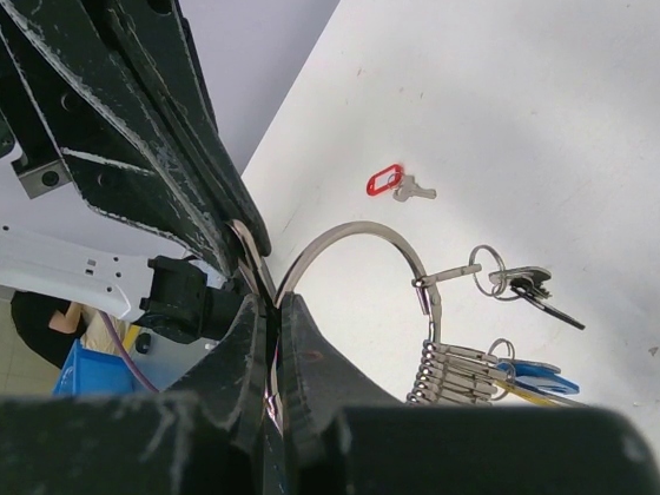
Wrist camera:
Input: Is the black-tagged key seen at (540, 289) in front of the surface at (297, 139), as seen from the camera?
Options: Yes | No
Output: Yes
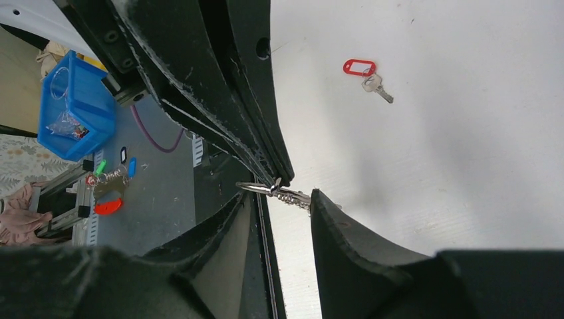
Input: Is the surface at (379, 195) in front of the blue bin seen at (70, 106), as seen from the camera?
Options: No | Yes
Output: Yes
